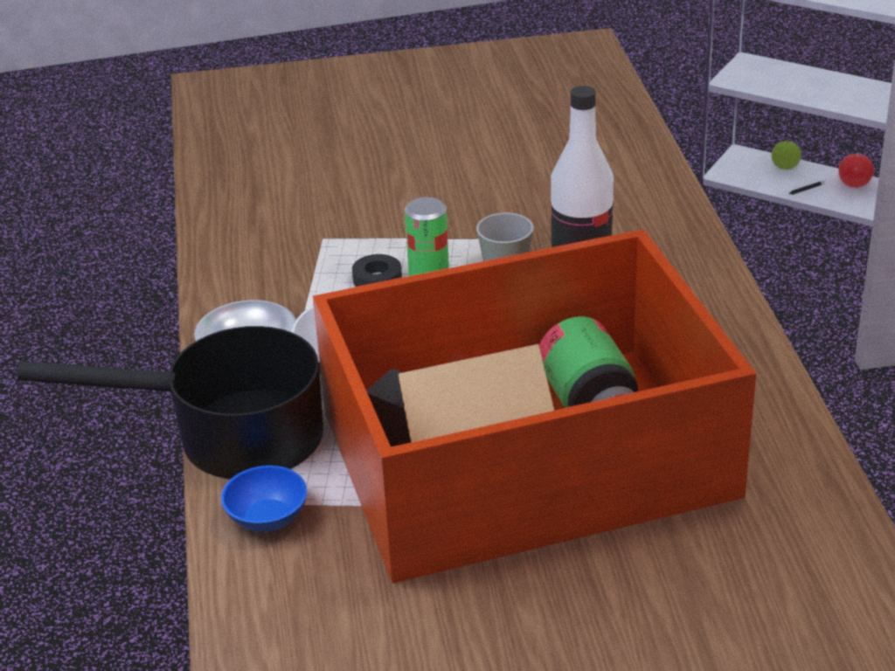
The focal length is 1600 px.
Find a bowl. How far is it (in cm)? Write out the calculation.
Location: (264, 498)
Endpoints: (221, 498), (305, 498)
Size in the image = 305 − 221 = 84 px
Physical size ≈ 9.1 cm
Distance = focal length × physical size ÷ size in the image = 1600 × 9.1 ÷ 84 = 173.3 cm
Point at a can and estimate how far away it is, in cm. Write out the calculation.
Location: (426, 236)
Endpoints: (407, 237), (447, 234)
Size in the image = √((447 − 407)² + (237 − 234)²) = 40 px
Physical size ≈ 5.1 cm
Distance = focal length × physical size ÷ size in the image = 1600 × 5.1 ÷ 40 = 204.0 cm
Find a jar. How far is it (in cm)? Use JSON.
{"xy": [583, 361], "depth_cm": 181.3}
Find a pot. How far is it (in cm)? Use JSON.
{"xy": [227, 387], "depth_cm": 192.1}
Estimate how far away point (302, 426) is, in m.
1.800
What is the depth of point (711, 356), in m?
1.722
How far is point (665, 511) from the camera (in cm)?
172.2
